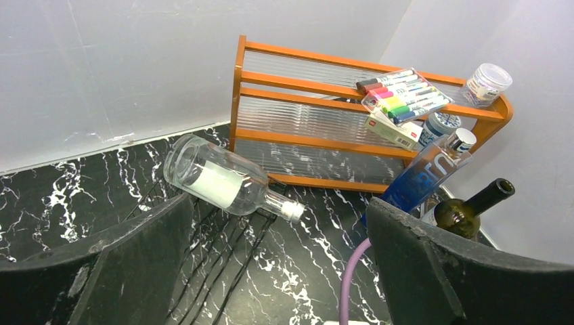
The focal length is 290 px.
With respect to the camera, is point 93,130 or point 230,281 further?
point 93,130

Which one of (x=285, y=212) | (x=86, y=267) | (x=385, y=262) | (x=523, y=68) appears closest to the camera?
(x=86, y=267)

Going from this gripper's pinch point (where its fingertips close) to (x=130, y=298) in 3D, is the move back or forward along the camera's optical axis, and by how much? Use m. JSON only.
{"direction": "back", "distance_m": 0.059}

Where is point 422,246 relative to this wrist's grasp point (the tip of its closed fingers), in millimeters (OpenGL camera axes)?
(45, -7, 61)

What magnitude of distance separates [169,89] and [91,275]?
64.7cm

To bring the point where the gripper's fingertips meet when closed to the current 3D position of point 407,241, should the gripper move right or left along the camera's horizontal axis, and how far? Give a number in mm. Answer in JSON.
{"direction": "right", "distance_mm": 45}

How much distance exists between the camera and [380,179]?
769mm

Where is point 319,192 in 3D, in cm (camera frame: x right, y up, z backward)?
(9.2, -6.5, -70.5)

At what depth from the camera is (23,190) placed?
0.572 meters

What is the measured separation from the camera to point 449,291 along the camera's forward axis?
0.074 m

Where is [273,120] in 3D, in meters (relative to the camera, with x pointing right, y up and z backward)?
(-0.016, 0.092, -0.609)

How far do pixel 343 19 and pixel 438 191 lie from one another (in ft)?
1.707

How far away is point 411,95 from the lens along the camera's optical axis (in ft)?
1.576

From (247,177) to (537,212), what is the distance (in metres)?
0.653

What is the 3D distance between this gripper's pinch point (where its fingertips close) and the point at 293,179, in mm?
540

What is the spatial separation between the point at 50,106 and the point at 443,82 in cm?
75.4

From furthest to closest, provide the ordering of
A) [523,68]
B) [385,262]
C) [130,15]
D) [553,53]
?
[523,68]
[553,53]
[130,15]
[385,262]

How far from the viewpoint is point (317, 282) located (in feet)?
1.895

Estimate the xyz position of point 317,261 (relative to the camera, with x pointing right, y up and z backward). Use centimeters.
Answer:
(7.5, -19.7, -60.4)

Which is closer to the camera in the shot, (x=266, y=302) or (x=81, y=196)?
(x=266, y=302)

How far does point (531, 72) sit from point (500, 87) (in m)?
0.174

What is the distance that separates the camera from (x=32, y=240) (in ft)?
1.716

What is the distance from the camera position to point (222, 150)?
49.2 cm

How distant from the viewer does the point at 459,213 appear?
480 millimetres

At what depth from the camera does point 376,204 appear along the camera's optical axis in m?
0.134

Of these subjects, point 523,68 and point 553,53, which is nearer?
point 553,53

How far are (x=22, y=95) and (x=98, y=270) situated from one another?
0.628 meters
